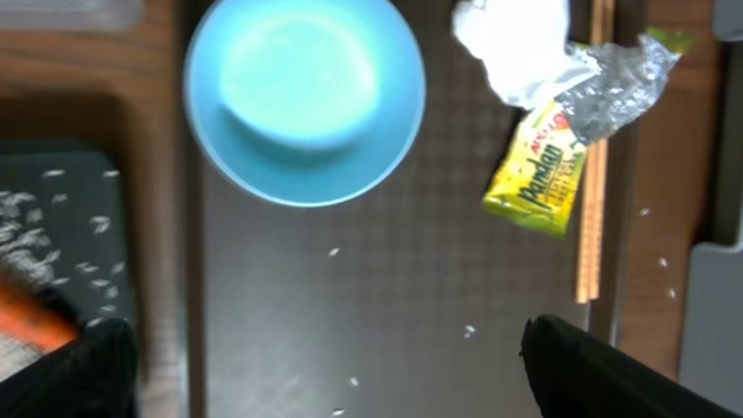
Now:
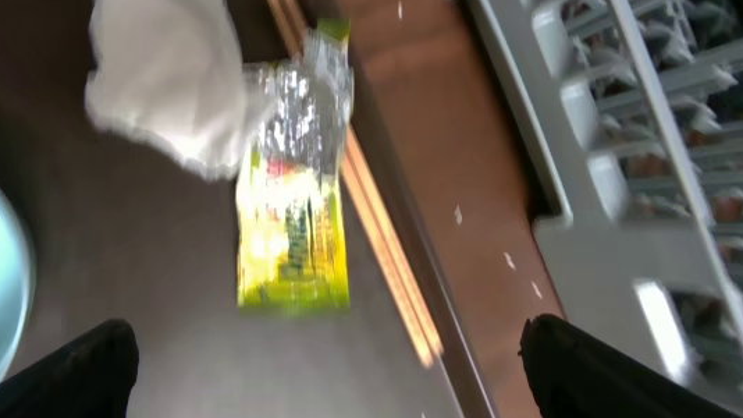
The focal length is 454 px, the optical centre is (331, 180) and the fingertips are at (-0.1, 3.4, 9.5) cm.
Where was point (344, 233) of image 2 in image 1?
[577, 185]
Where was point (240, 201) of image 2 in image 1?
[520, 129]
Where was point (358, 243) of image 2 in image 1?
[579, 195]
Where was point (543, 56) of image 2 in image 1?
out of view
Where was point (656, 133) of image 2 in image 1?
out of view
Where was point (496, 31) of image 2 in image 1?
out of view
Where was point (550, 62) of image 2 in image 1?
out of view
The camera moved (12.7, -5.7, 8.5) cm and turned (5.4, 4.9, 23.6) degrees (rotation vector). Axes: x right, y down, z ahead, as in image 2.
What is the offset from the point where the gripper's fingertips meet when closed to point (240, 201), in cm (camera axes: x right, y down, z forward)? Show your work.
Match in image 1: (520, 129)
Lens distortion: small
With the camera's turn undone = (520, 129) rotated by (-5.4, -4.9, -23.6) degrees = (449, 111)
Parallax in x = 449 - 240 = 209 px
Pixels from centre = 449 - 331 = 118 px
Depth = (focal length × move right - pixels from centre × move ahead) / parallax = (454 × 12.7 - 118 × 8.5) / 209 = (5765.8 - 1003) / 209 = 4762.8 / 209 = 22.8 cm
Right of the camera = (x - centre x) × depth / focal length = (240 - 331) × 22.8 / 454 = -4.6 cm
Down from the camera = (y - centre y) × depth / focal length = (201 - 180) × 22.8 / 454 = 1.1 cm
From the fingertips = (right, down, depth) - fingertips = (-4.6, 1.1, 22.8) - (-0.1, 3.4, 9.5) = (-4.5, -2.3, 13.3) cm
Would the fingertips close on that exact spot? no
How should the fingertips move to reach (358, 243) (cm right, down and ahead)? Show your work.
Match in image 1: (579, 195)
Lens distortion: small
With the camera's turn undone = (579, 195) rotated by (-5.4, -4.9, -23.6) degrees = (526, 147)
Parallax in x = 526 - 358 = 168 px
Pixels from centre = 526 - 331 = 195 px
Depth = (focal length × move right - pixels from centre × move ahead) / parallax = (454 × 12.7 - 195 × 8.5) / 168 = (5765.8 - 1657.5) / 168 = 4108.3 / 168 = 24.5 cm
Right of the camera = (x - centre x) × depth / focal length = (358 - 331) × 24.5 / 454 = 1.5 cm
Down from the camera = (y - centre y) × depth / focal length = (243 - 180) × 24.5 / 454 = 3.4 cm
From the fingertips = (right, down, depth) - fingertips = (1.5, 3.4, 24.5) - (-0.1, 3.4, 9.5) = (1.6, 0.0, 15.0) cm
Would the fingertips close on that exact spot? no
